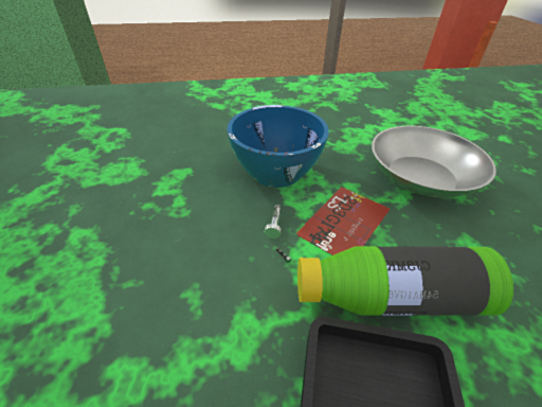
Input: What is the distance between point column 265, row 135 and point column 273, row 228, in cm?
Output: Approximately 13.7 centimetres.
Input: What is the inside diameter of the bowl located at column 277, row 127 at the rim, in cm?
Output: Approximately 9.3 centimetres.
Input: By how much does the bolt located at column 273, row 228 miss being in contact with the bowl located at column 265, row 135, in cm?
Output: Approximately 2.7 centimetres.
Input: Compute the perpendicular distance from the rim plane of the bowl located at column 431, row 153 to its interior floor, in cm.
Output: Approximately 2.6 centimetres.
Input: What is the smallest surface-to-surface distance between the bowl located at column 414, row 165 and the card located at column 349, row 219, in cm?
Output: Approximately 2.4 centimetres.
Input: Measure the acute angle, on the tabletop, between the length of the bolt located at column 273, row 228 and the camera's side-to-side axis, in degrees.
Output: Approximately 81 degrees.
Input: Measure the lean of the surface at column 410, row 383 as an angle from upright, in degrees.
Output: Approximately 90 degrees.
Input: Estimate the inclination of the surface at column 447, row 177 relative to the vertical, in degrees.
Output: Approximately 89 degrees.
